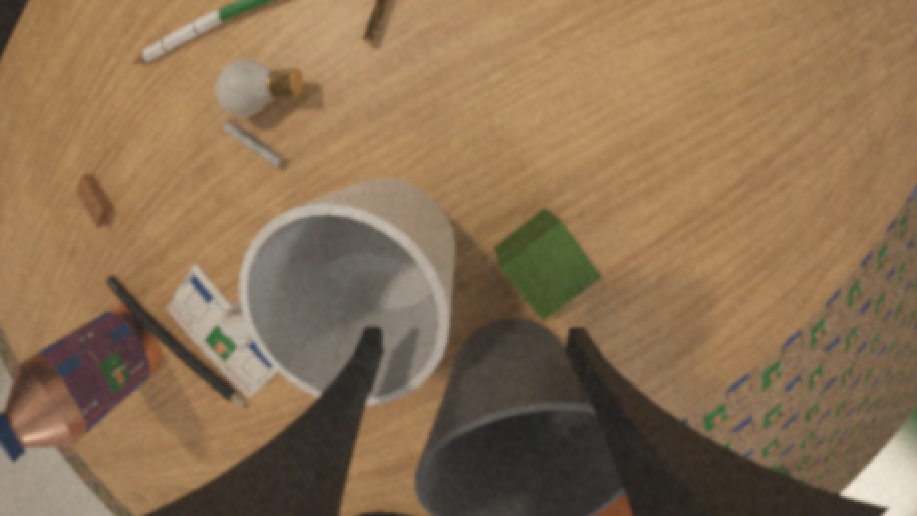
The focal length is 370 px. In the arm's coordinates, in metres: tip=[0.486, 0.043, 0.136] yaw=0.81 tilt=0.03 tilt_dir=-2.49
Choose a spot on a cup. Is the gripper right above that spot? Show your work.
Cup: pixel (516, 452)
Where the gripper would land: (472, 281)
Offset right in the picture ≈ 0.026 m
Offset up in the picture ≈ -0.084 m
Picture right, in the arm's axes = (cos(yaw), sin(yaw)) = (cos(0.81), sin(0.81)) = (0.689, 0.724)
Picture up, in the arm's axes = (-sin(yaw), cos(yaw)) = (-0.724, 0.689)
Move = offset right · picture right + offset up · picture up = 0.026 · (0.689, 0.724) + (-0.084) · (-0.724, 0.689) = (0.079, -0.039) m
New position = tip + move = (0.486, 0.043) + (0.079, -0.039) = (0.565, 0.004) m
Length of the move = √(0.079² + (-0.039)²) = 0.088 m
Lined up (within 0.02 m)? 0.088 ≥ 0.02, so no
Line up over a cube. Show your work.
Cube: pixel (544, 264)
Where the gripper would land: (472, 281)
Offset right in the picture ≈ 0.029 m
Offset up in the picture ≈ 0.022 m
Picture right, in the arm's axes = (cos(yaw), sin(yaw)) = (cos(0.81), sin(0.81)) = (0.689, 0.724)
Picture up, in the arm's axes = (-sin(yaw), cos(yaw)) = (-0.724, 0.689)
Move = offset right · picture right + offset up · picture up = 0.029 · (0.689, 0.724) + 0.022 · (-0.724, 0.689) = (0.004, 0.036) m
New position = tip + move = (0.486, 0.043) + (0.004, 0.036) = (0.490, 0.079) m
Length of the move = √(0.004² + 0.036²) = 0.036 m
Lined up already (within 0.02 m)? 0.036 ≥ 0.02, so no
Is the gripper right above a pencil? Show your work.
Pencil: pixel (235, 11)
Where the gripper would land: (472, 281)
Offset right in the picture ≈ -0.129 m
Offset up in the picture ≈ 0.147 m
Picture right, in the arm's axes = (cos(yaw), sin(yaw)) = (cos(0.81), sin(0.81)) = (0.689, 0.724)
Picture up, in the arm's axes = (-sin(yaw), cos(yaw)) = (-0.724, 0.689)
Move = offset right · picture right + offset up · picture up = -0.129 · (0.689, 0.724) + 0.147 · (-0.724, 0.689) = (-0.195, 0.008) m
New position = tip + move = (0.486, 0.043) + (-0.195, 0.008) = (0.291, 0.051) m
Length of the move = √((-0.195)² + 0.008²) = 0.195 m
Lined up (within 0.02 m)? 0.195 ≥ 0.02, so no
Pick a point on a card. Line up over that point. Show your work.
Card: pixel (203, 330)
Where the gripper would land: (472, 281)
Offset right in the picture ≈ -0.177 m
Offset up in the picture ≈ -0.046 m
Picture right, in the arm's axes = (cos(yaw), sin(yaw)) = (cos(0.81), sin(0.81)) = (0.689, 0.724)
Picture up, in the arm's axes = (-sin(yaw), cos(yaw)) = (-0.724, 0.689)
Move = offset right · picture right + offset up · picture up = -0.177 · (0.689, 0.724) + (-0.046) · (-0.724, 0.689) = (-0.089, -0.160) m
New position = tip + move = (0.486, 0.043) + (-0.089, -0.160) = (0.397, -0.117) m
Length of the move = √((-0.089)² + (-0.160)²) = 0.183 m
Lined up already (within 0.02 m)? 0.183 ≥ 0.02, so no
